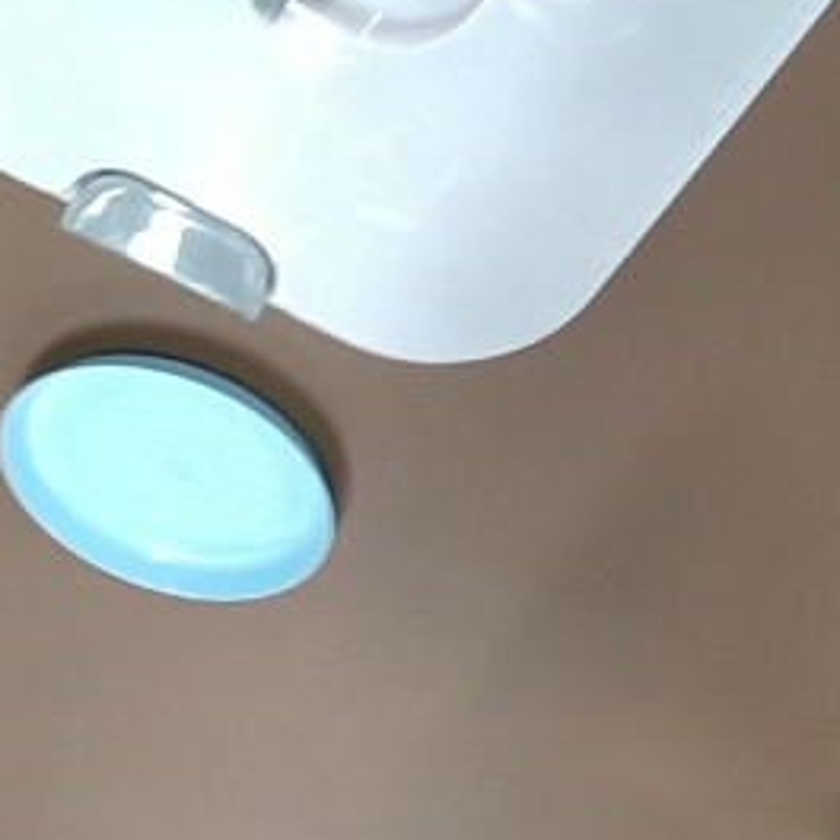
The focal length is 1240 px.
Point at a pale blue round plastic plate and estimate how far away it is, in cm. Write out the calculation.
Location: (151, 466)
Opposite edges: (14, 399), (327, 555)
Apparent span = sqrt((327 - 14)^2 + (555 - 399)^2) = 350 px
True span: about 19.1 cm
Distance = focal length * true span / apparent span = 1240 * 19.1 / 350 = 67.7 cm
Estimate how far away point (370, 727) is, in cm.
88.9
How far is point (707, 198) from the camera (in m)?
0.523
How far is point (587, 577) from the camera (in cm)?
72.7
